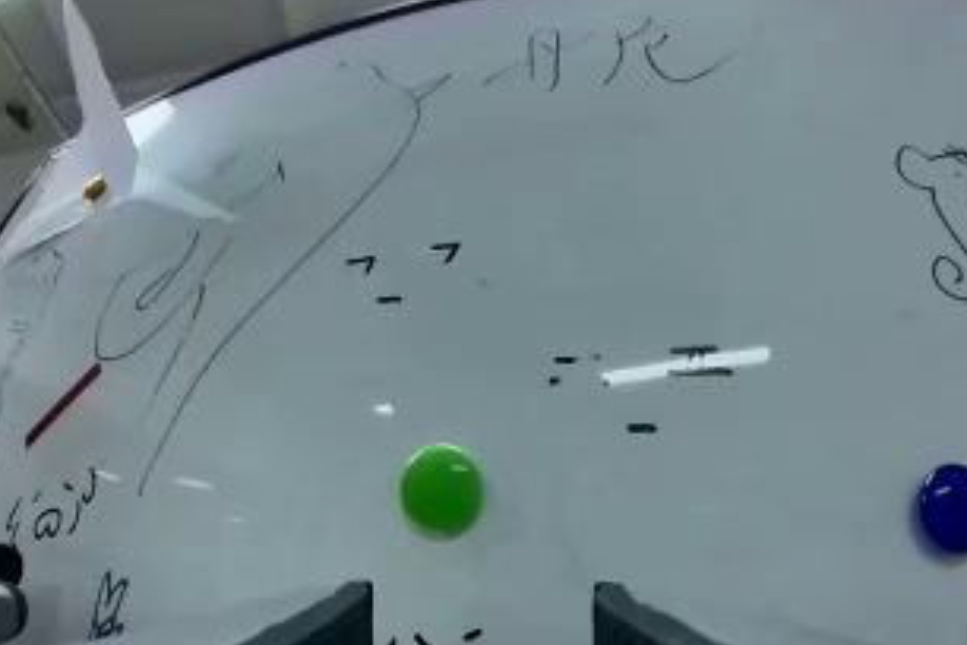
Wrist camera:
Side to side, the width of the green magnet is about 30 mm.
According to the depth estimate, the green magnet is 163 mm from the camera.
